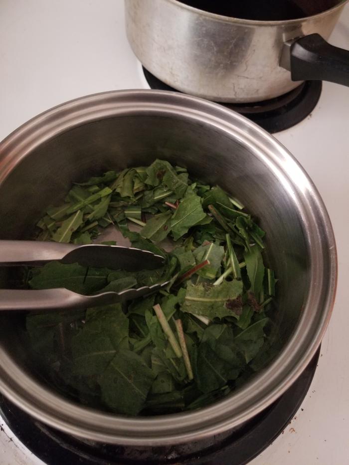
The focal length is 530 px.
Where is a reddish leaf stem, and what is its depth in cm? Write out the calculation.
Position in the image: (191, 272)
Opposite edges: (175, 283), (209, 260)
Apparent size = √((209 − 175)² + (283 − 260)²) = 41 px
Physical size ≈ 3.0 cm
Distance = focal length × physical size / apparent size = 530 × 3.0 / 41 = 38.8 cm
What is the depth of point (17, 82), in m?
0.42
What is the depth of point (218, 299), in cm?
37.3
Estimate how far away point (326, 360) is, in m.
0.35
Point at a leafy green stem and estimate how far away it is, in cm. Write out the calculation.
Position in the image: (184, 348)
Opposite edges: (177, 319), (191, 380)
Apparent size = √((191 − 177)² + (380 − 319)²) = 63 px
Physical size ≈ 4.3 cm
Distance = focal length × physical size / apparent size = 530 × 4.3 / 63 = 36.2 cm
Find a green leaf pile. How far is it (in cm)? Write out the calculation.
Position in the image: (168, 321)
Opposite edges: (128, 414), (186, 171)
Apparent size = √((186 − 128)² + (414 − 171)²) = 250 px
Physical size ≈ 17.7 cm
Distance = focal length × physical size / apparent size = 530 × 17.7 / 250 = 37.5 cm
